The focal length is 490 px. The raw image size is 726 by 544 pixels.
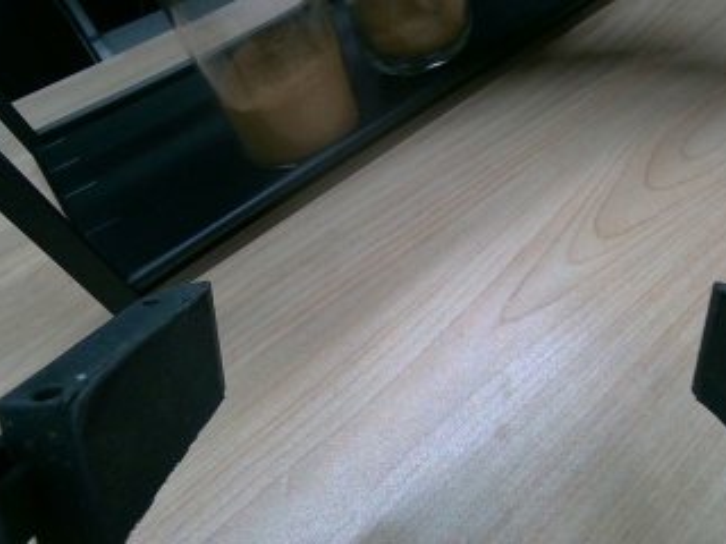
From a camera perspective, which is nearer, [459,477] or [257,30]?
[459,477]

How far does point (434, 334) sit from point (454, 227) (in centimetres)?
5.6

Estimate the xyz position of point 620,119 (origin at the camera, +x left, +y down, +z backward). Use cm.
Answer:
(-12.9, -7.7, -23.5)

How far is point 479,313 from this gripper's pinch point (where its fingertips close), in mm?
69

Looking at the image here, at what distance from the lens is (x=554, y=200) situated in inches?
8.17

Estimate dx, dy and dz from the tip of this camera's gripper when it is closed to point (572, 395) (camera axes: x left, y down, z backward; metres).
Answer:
(-0.045, 0.031, -0.035)

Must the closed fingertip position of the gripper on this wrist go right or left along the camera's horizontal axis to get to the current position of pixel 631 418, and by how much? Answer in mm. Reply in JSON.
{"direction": "right", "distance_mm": 59}

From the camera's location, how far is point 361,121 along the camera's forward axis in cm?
27.4

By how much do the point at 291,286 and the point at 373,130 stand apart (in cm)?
10.4

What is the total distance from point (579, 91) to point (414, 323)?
0.174m

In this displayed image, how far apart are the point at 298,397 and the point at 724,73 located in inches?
10.40

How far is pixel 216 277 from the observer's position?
0.755ft

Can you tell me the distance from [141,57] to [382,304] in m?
0.422

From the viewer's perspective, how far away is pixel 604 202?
0.198 metres

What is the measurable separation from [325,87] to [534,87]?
0.401 feet

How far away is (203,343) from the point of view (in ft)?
0.284

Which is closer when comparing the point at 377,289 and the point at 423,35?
the point at 377,289

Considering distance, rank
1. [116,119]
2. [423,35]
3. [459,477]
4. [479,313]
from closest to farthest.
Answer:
[459,477]
[479,313]
[423,35]
[116,119]

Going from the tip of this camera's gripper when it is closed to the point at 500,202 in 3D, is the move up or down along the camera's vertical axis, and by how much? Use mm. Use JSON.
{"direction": "up", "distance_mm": 38}

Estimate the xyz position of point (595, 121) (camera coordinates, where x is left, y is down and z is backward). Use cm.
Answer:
(-11.7, -7.6, -23.9)

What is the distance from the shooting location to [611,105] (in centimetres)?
24.4

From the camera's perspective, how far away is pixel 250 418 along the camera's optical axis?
6.79 inches

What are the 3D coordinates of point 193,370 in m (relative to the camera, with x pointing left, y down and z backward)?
(0.028, 0.016, -0.084)

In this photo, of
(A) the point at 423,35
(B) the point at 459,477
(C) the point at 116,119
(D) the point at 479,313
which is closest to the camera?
(B) the point at 459,477

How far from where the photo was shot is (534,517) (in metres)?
0.128

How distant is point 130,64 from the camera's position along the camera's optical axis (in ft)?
1.560

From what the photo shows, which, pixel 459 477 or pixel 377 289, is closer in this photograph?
pixel 459 477
